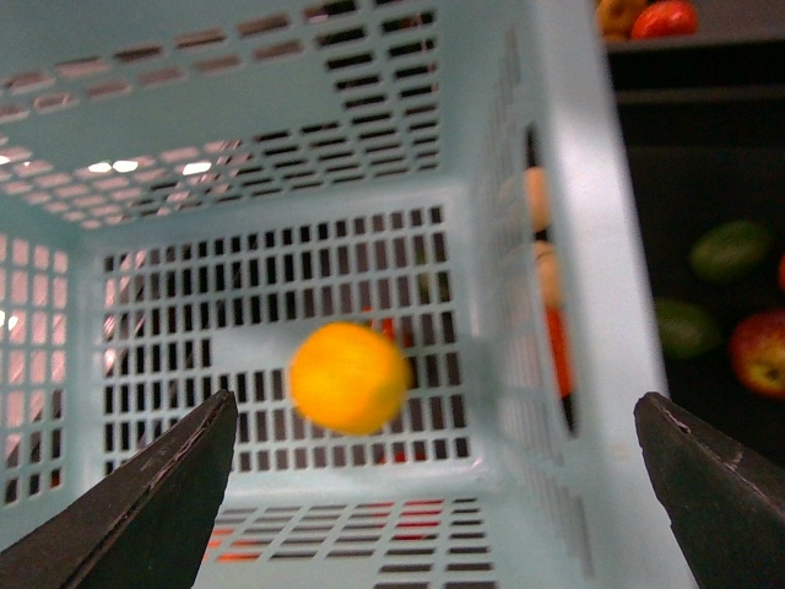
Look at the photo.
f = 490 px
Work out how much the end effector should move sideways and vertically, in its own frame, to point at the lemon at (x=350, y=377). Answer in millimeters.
Left by 33 millimeters, down by 110 millimeters.

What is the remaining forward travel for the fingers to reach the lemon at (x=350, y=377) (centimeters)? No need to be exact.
15 centimeters.

